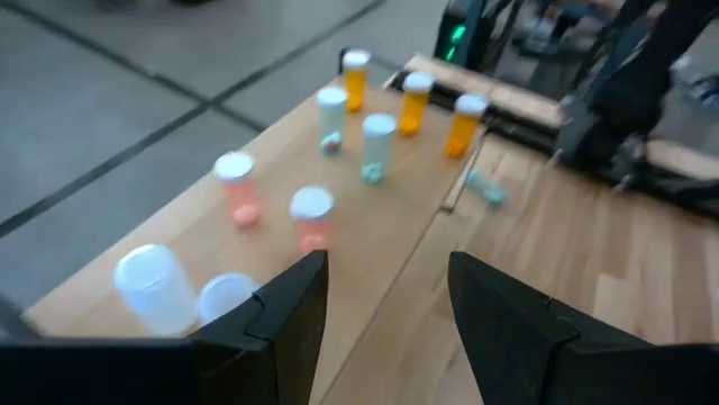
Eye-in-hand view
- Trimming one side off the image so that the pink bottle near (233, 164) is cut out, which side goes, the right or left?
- left
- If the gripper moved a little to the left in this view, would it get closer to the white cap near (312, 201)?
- yes
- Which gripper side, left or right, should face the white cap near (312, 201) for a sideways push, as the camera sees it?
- left
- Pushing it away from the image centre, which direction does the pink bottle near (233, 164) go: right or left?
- left
